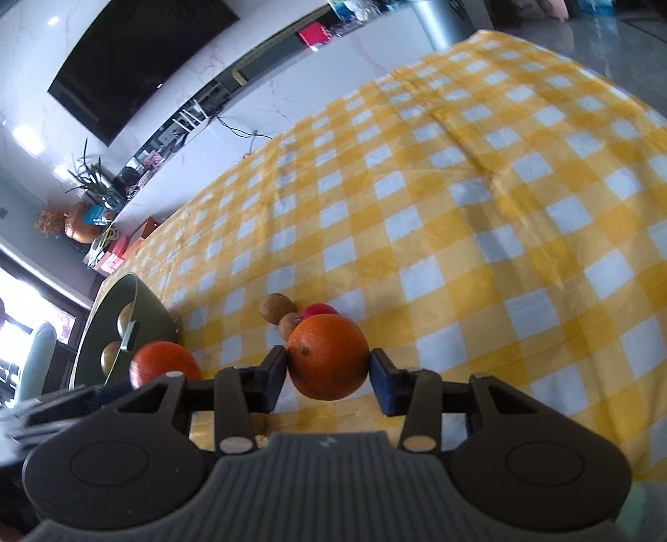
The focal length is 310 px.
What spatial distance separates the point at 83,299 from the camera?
7.196 ft

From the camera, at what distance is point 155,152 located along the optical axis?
71.22 inches

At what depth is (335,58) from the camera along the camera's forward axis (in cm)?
129.1

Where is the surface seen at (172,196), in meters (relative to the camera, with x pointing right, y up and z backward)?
(-1.017, 0.554, -1.816)

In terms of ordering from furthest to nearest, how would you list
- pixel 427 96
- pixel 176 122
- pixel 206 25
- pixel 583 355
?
pixel 176 122
pixel 206 25
pixel 427 96
pixel 583 355

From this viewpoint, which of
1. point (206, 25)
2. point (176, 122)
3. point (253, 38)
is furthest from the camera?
point (176, 122)

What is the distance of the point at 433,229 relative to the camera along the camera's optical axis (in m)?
0.229

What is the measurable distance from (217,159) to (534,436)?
75.38 inches

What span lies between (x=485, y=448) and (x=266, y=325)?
24.2 centimetres

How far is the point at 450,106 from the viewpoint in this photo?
30.0cm

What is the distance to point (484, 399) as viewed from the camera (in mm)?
72

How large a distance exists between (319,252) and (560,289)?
20.5 centimetres

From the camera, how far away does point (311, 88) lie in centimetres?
141.5

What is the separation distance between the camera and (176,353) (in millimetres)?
161

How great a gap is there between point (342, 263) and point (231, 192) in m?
0.307

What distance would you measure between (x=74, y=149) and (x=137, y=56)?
896 millimetres

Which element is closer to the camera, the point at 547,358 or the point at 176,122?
the point at 547,358

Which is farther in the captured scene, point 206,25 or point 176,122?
point 176,122

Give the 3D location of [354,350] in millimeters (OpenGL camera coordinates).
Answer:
(11, -30, -134)

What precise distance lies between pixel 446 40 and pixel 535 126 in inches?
51.31

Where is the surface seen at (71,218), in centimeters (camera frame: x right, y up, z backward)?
(-198.0, 48.5, -178.0)

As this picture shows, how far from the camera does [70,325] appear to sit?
84.74 inches

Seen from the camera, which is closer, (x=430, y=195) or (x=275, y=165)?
(x=430, y=195)
